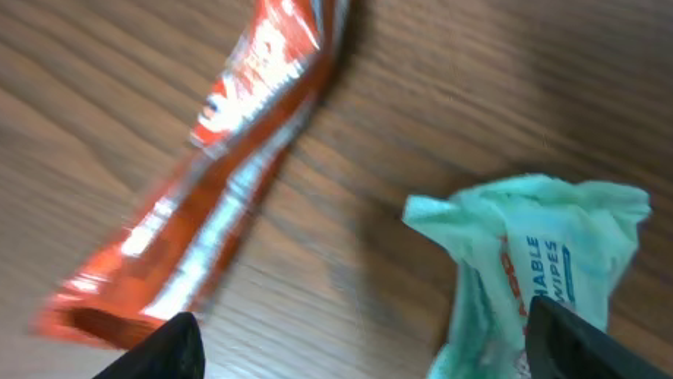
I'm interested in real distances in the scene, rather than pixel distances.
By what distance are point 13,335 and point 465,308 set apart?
16.6 centimetres

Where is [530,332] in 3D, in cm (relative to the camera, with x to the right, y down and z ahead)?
(3.9, 2.9, 9.4)

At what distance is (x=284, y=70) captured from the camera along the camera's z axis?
0.15 metres

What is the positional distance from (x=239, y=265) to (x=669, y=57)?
7.21 inches

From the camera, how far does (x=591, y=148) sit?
0.17 m

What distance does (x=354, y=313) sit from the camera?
171 mm

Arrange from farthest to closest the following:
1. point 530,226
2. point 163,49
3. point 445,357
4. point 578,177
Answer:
point 163,49 > point 578,177 > point 445,357 > point 530,226

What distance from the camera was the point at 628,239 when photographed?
14.0cm

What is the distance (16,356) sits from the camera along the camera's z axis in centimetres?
18.0

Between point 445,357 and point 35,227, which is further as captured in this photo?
point 35,227

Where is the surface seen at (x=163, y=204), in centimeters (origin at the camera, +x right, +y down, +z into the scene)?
(-5.2, 0.4, 14.4)

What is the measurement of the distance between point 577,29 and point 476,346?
12.8 centimetres

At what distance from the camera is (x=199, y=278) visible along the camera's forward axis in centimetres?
16.1

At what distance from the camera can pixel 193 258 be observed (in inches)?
6.19

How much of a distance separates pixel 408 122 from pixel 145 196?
0.11 m

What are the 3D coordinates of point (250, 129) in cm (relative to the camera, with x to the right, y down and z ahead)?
(-2.7, -1.9, 15.4)

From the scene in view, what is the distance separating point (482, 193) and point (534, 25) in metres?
0.09

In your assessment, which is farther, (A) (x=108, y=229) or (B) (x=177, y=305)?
(A) (x=108, y=229)

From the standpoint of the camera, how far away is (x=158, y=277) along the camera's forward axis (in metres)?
0.15

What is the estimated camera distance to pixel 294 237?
178 millimetres

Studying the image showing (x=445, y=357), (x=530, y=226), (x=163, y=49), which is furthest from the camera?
(x=163, y=49)

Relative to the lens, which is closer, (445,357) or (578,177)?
(445,357)

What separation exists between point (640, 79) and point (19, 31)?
0.846ft
